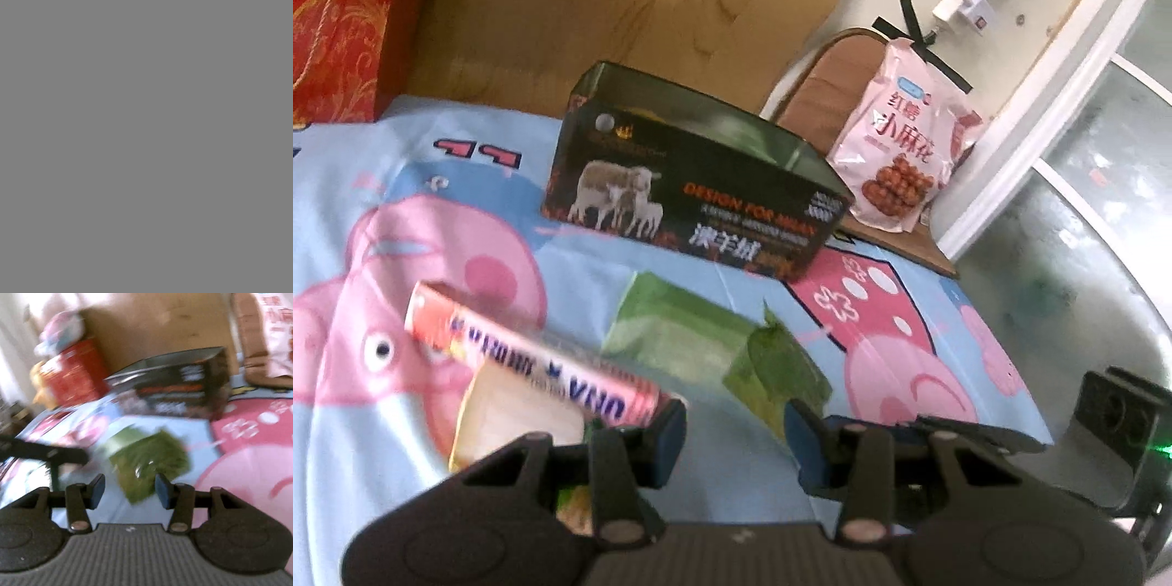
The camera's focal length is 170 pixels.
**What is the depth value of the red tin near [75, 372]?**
18.6 inches

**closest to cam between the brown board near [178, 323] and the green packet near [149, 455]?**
the green packet

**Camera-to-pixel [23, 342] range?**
24.1 inches

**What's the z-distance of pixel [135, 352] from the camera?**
18.7 inches

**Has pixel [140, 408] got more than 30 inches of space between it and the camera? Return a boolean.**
false

